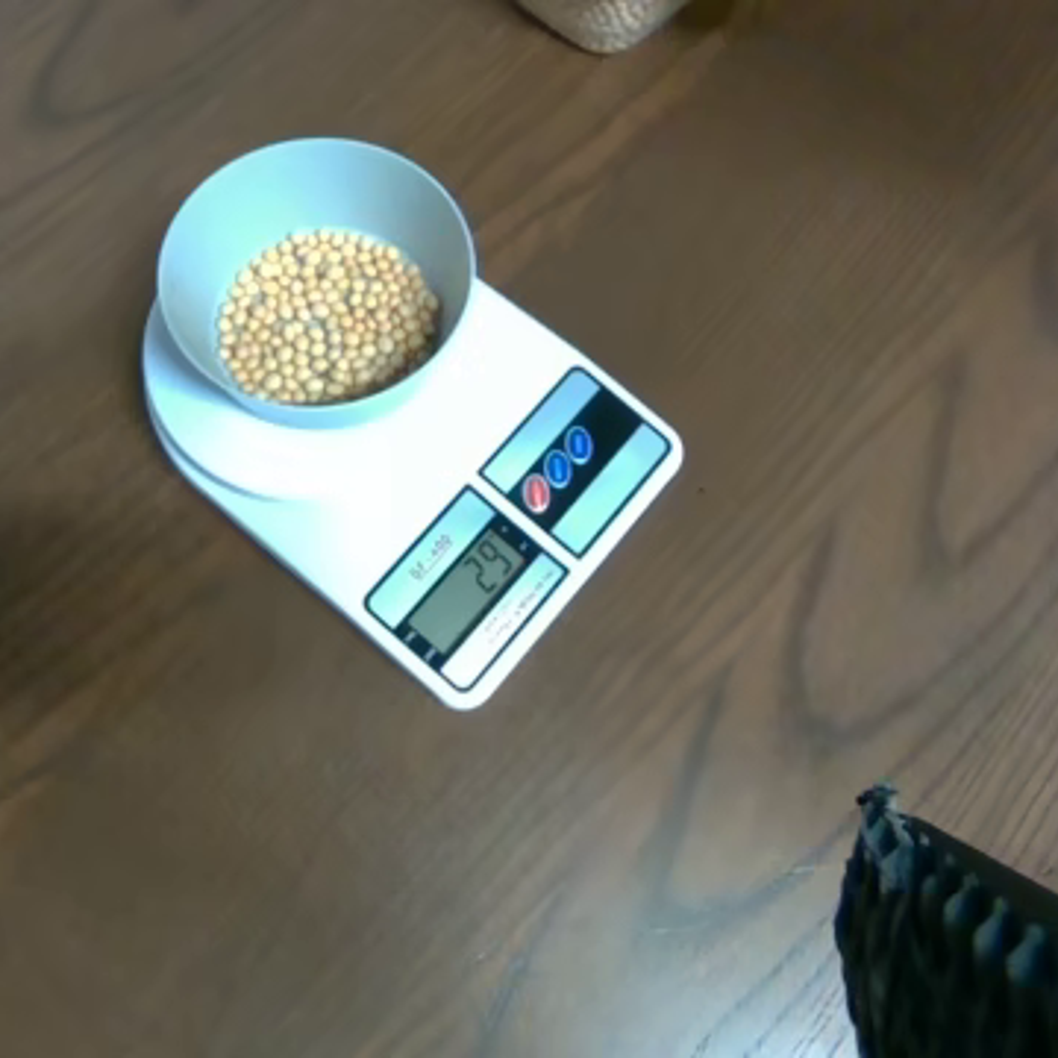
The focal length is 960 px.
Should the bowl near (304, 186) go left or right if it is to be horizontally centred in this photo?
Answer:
Right
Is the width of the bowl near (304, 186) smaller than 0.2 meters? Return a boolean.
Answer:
True
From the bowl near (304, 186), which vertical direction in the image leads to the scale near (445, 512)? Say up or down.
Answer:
Down
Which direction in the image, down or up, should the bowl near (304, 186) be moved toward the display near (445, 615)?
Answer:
Down
